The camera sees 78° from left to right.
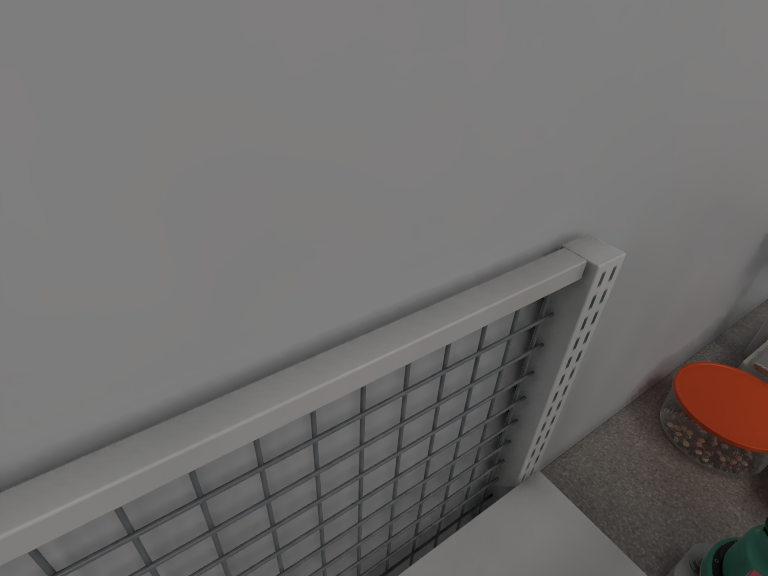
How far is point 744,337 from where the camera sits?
1112 millimetres

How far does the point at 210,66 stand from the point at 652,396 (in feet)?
3.354

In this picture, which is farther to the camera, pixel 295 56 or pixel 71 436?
pixel 71 436

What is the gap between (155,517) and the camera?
316 mm

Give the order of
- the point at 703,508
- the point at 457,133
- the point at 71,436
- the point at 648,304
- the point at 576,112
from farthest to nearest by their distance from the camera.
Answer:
1. the point at 703,508
2. the point at 648,304
3. the point at 576,112
4. the point at 457,133
5. the point at 71,436

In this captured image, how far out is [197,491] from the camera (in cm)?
29.0

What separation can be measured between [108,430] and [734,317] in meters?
1.301

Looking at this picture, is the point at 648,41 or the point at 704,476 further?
the point at 704,476

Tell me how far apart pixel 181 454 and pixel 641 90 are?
0.422 m

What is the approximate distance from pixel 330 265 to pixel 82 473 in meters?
0.164

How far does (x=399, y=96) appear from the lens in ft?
0.835

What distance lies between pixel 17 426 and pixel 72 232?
104 millimetres

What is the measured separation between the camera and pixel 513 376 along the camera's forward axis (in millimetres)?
542

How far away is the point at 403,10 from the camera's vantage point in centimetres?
23.0

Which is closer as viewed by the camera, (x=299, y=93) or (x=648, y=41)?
(x=299, y=93)

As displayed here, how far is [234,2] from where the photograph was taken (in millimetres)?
187

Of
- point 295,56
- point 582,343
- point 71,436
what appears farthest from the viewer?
point 582,343

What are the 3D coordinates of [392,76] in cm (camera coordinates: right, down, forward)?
(0.4, -10.9, 24.6)

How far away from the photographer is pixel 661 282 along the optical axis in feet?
2.209

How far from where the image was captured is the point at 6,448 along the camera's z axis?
0.752ft

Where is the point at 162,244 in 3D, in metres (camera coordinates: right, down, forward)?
(-0.103, -0.020, 0.221)

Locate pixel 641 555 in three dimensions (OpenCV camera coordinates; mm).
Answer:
(382, 396, 708)

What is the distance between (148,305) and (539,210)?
29.9 centimetres
